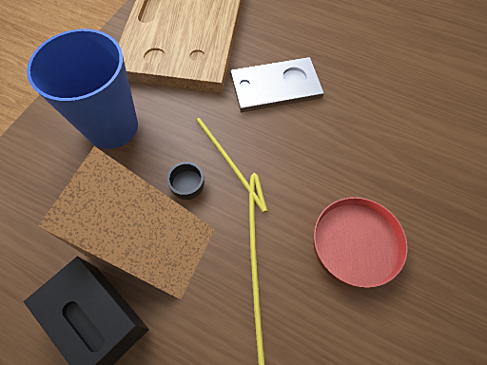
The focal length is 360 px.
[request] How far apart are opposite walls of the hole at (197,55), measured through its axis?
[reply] Approximately 1.9 cm
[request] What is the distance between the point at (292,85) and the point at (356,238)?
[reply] Approximately 20.8 cm
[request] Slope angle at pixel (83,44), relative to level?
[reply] Approximately 83 degrees
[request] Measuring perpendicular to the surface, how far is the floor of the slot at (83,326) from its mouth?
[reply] Approximately 0.8 cm
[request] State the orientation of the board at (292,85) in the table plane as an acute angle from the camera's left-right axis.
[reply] Approximately 12 degrees
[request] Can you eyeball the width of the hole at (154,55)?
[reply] Approximately 2.7 cm
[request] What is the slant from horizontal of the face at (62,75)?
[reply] Approximately 83 degrees
